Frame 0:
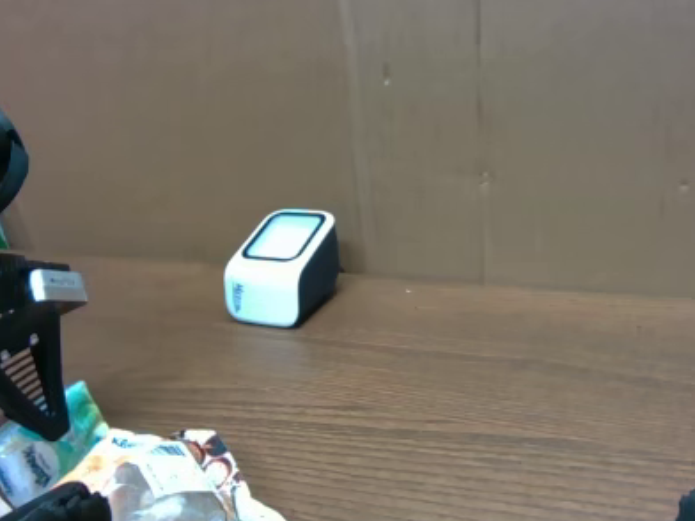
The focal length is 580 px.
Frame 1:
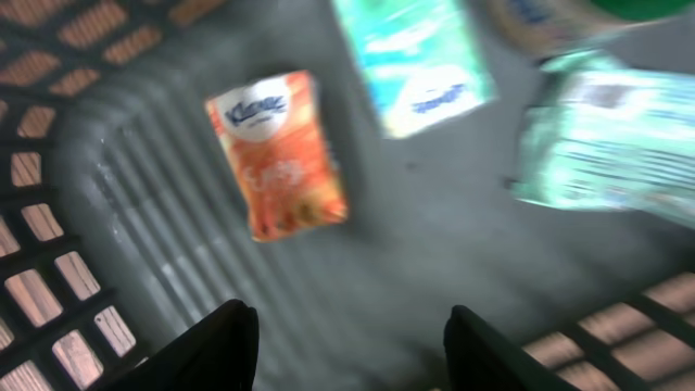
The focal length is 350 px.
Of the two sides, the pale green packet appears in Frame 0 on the left.
